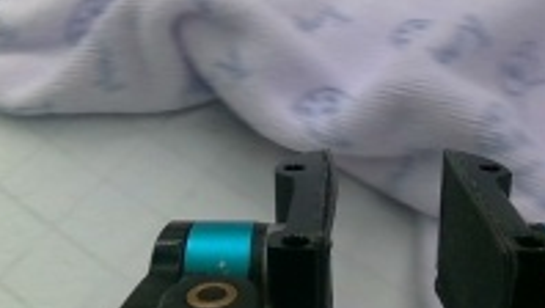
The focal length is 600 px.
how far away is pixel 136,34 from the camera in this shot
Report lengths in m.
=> 0.190 m
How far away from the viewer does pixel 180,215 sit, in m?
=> 0.172 m
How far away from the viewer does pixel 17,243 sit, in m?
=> 0.168 m
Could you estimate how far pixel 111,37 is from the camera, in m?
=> 0.192 m
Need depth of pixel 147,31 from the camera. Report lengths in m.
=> 0.188 m
